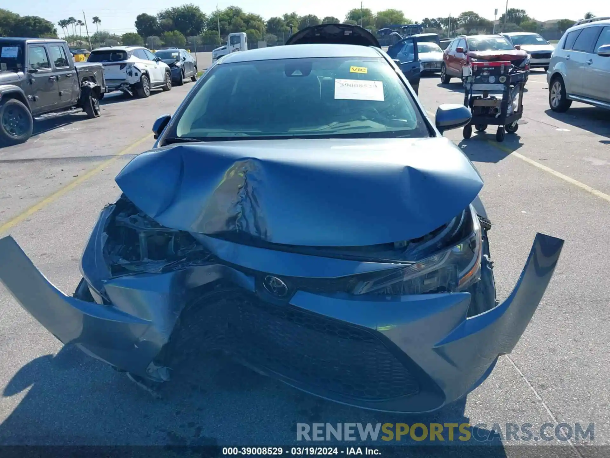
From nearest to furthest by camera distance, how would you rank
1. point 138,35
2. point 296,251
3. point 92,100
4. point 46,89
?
point 296,251, point 46,89, point 92,100, point 138,35

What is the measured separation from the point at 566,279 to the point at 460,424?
1.97 metres

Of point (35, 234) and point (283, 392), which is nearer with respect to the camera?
point (283, 392)

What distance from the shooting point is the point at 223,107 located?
3.60 metres

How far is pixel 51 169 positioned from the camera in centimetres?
821

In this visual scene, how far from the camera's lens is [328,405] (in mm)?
2680

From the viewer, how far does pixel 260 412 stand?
2646mm

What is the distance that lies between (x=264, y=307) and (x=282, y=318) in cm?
9

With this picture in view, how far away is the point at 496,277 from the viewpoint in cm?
397

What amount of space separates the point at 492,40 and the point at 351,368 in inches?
683

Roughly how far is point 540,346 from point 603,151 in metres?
6.07

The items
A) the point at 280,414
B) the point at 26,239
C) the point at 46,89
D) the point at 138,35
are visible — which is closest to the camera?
the point at 280,414

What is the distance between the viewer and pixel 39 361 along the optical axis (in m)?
3.11

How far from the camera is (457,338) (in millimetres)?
2035

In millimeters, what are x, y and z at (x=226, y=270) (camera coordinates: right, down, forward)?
(-343, 180, 2227)

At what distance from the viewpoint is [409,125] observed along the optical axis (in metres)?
3.30

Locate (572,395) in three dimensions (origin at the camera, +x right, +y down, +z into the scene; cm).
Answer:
(140, 87, 269)

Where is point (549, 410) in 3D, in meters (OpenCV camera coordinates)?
(1.24, 0.92, 2.60)

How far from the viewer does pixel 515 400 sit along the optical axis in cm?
268

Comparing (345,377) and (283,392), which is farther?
(283,392)

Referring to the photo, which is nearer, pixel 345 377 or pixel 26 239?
pixel 345 377

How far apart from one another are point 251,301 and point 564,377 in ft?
6.05

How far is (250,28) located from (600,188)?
77316 millimetres
